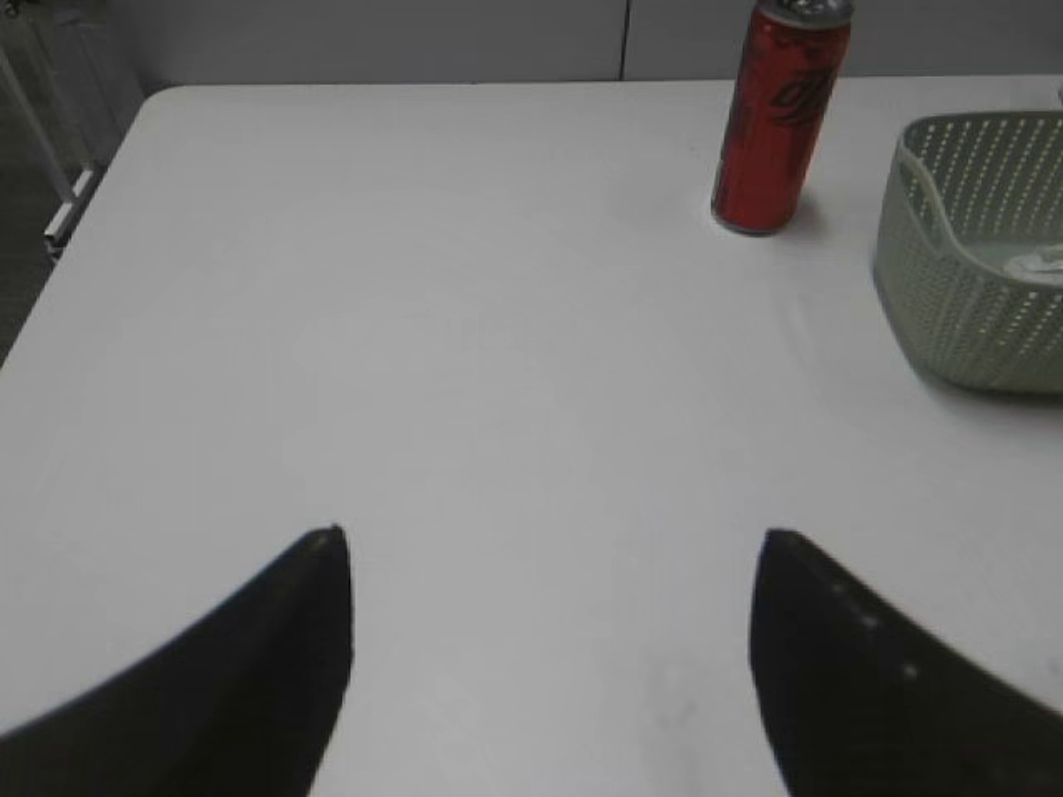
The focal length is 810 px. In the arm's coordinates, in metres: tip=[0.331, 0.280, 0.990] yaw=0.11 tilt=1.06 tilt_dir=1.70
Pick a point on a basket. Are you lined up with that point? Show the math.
Basket: at (969, 256)
Where the gripper would land if lowered vertically: below the image
Offset right in the image: about 0.206 m
Offset up in the image: about 0.256 m
Image right, in the arm's axes = (cos(yaw), sin(yaw)) = (cos(0.11), sin(0.11)) = (0.994, 0.110)
Image up, in the arm's axes = (-sin(yaw), cos(yaw)) = (-0.110, 0.994)
Move = offset right * image right + offset up * image up = 0.206 * (0.994, 0.110) + 0.256 * (-0.110, 0.994) = (0.177, 0.277) m
Goal = tip + move = (0.331, 0.280) + (0.177, 0.277) = (0.508, 0.557) m
Length of the move = sqrt(0.177^2 + 0.277^2) = 0.329 m
Lined up (within 0.02 m)? 0.329 >= 0.02, so no
